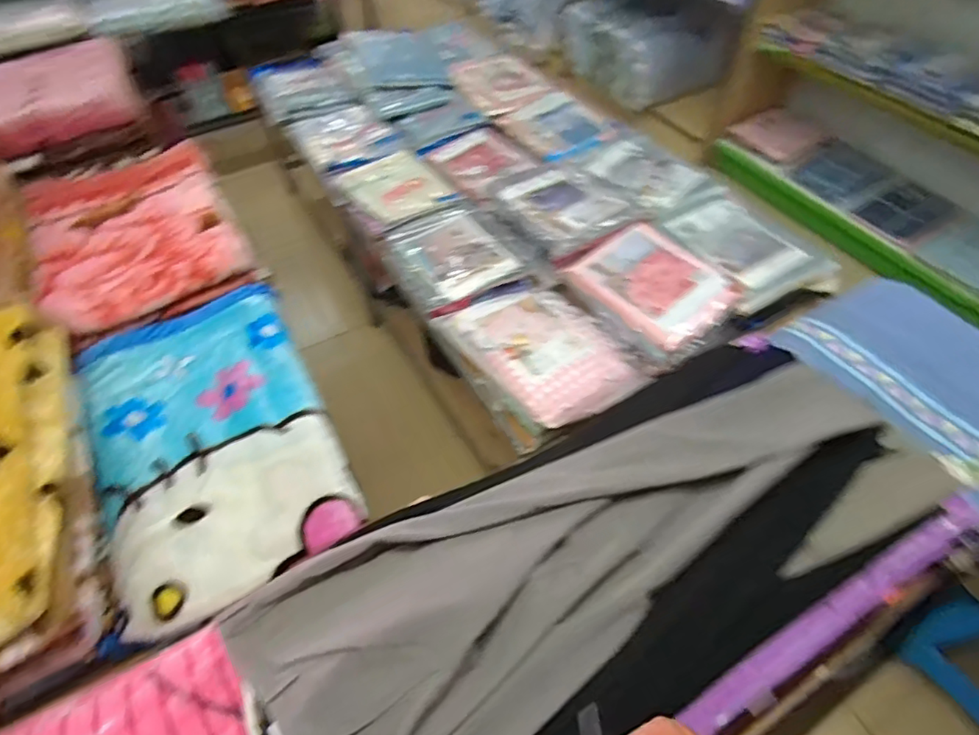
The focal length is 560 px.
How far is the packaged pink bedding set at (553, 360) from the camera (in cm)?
126.1
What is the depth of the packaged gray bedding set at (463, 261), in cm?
143.7
